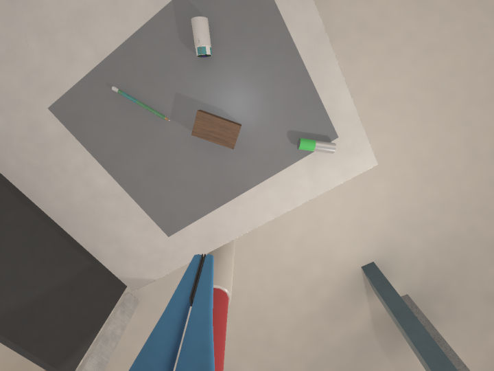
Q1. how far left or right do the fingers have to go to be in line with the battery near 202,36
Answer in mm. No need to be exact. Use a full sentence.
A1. The lateral offset of the battery near 202,36 from the gripper fingertips is 46 millimeters left.

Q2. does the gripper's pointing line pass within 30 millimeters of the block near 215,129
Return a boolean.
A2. False

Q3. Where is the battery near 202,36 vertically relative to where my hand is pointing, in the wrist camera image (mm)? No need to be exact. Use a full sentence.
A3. In the gripper frame, the vertical correction needed to align with the battery near 202,36 is 167 millimeters up.

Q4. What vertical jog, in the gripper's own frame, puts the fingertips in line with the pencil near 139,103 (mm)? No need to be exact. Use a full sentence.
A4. The vertical component of the pencil near 139,103's offset from the gripper axis, in the wrist image, is 69 millimeters up.

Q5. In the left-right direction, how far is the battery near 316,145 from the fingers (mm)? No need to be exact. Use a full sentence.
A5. Laterally, the battery near 316,145 lies away from the gripper tips by 156 millimeters right.

